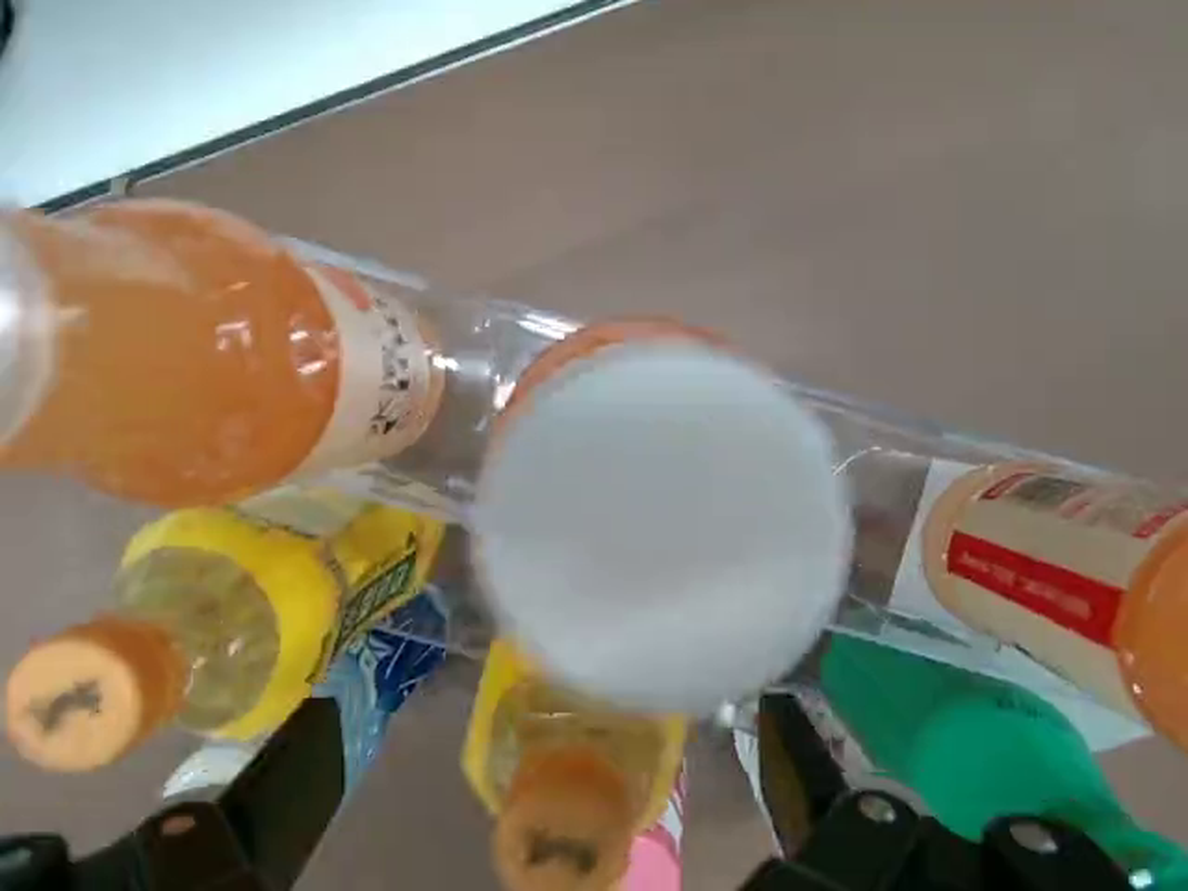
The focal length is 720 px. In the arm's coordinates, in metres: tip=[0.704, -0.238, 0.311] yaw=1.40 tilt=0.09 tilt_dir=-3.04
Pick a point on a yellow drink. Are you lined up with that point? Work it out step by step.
Yellow drink: at (559, 771)
Spot straight below the gripper: (595, 519)
Error right in the picture ≈ -0.001 m
Error up in the picture ≈ -0.022 m
Picture right, in the arm's axes = (cos(yaw), sin(yaw)) = (cos(1.40), sin(1.40)) = (0.170, 0.985)
Picture up, in the arm's axes = (-sin(yaw), cos(yaw)) = (-0.985, 0.170)
Move = error right × picture right + error up × picture up = -0.001 × (0.170, 0.985) + (-0.022) × (-0.985, 0.170) = (0.021, -0.005) m
Target = tip + move = (0.704, -0.238) + (0.021, -0.005) = (0.725, -0.243) m
Distance to move = √(0.021² + (-0.005)²) = 0.022 m
Lined up (within 0.02 m)? 0.022 ≥ 0.02, so no
